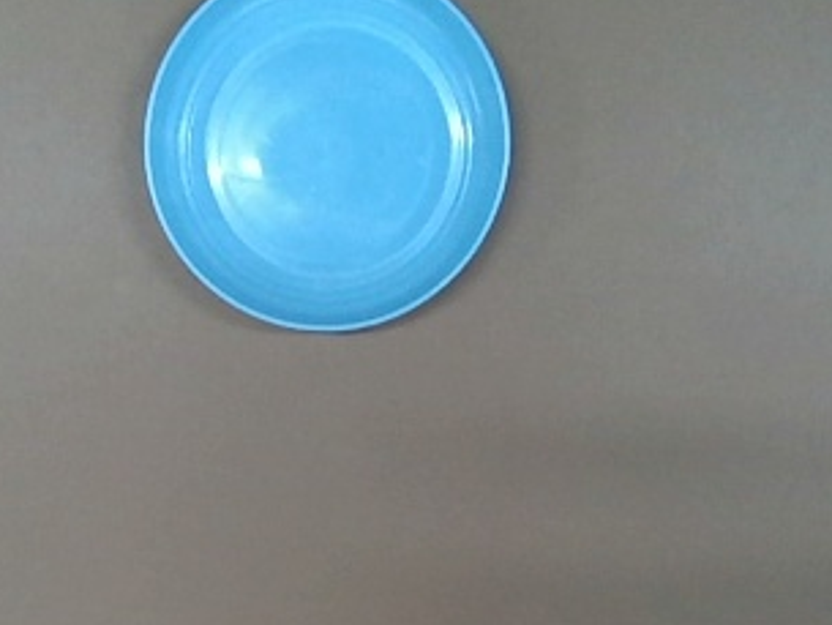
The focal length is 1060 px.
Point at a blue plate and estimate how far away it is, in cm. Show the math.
Pixel: (325, 113)
Edges: (145, 141), (508, 141)
Size in the image = 508 - 145 = 363 px
Physical size ≈ 19.8 cm
Distance = focal length × physical size / size in the image = 1060 × 19.8 / 363 = 57.8 cm
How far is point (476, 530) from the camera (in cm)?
63.8
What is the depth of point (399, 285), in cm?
59.6
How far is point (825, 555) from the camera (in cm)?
63.8
